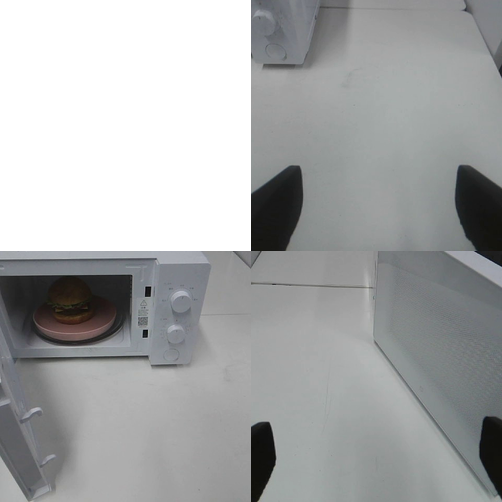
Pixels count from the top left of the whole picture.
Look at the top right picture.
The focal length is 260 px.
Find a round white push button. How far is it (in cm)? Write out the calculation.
Location: (275, 50)
Edge pixels: (265, 51), (285, 51)
Size in pixels = 285 - 265 = 20 px
Real size ≈ 3.7 cm
Distance from the camera = focal length * real size / size in pixels = 260 * 3.7 / 20 = 48.1 cm
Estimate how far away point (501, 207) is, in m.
0.084
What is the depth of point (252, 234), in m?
0.073
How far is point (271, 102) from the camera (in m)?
0.474
